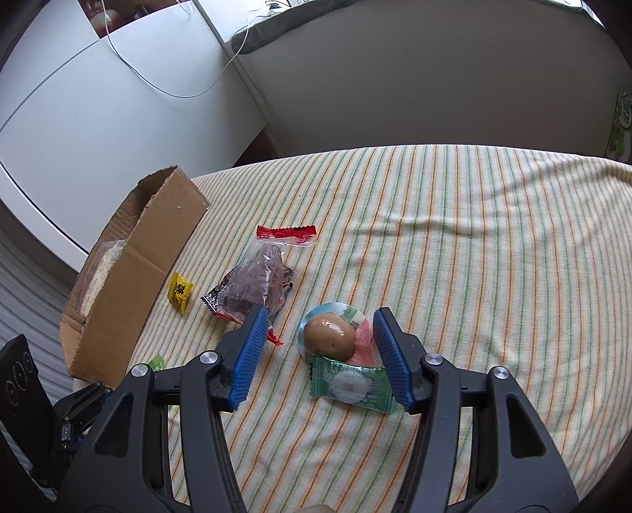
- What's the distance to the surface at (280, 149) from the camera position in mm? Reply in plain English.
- Approximately 801 mm.
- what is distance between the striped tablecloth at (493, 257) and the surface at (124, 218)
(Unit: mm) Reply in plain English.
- Best guess: 445 mm.
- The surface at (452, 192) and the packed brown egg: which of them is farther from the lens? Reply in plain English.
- The surface at (452, 192) is farther.
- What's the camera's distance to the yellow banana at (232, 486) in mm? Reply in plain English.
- I can't find the yellow banana in this picture.
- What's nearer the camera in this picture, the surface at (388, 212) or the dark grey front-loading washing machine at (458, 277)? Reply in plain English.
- I don't see a dark grey front-loading washing machine.
